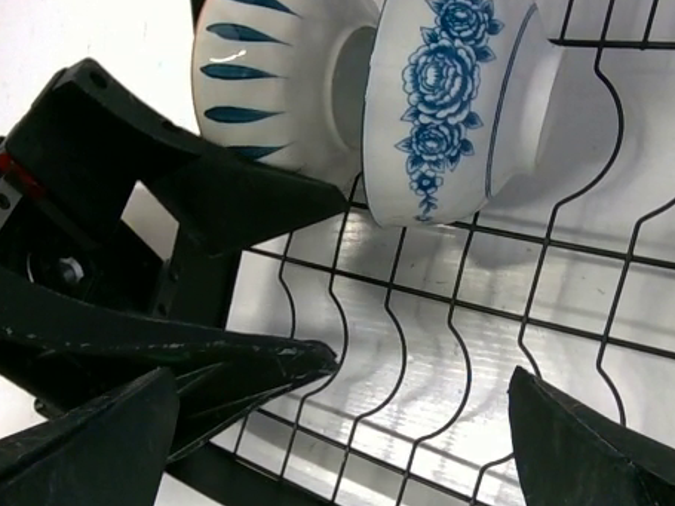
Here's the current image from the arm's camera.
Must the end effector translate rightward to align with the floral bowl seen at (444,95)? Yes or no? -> Yes
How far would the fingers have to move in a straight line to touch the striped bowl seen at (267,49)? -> 6.0 inches
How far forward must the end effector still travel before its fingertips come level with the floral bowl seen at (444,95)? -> 4.0 inches
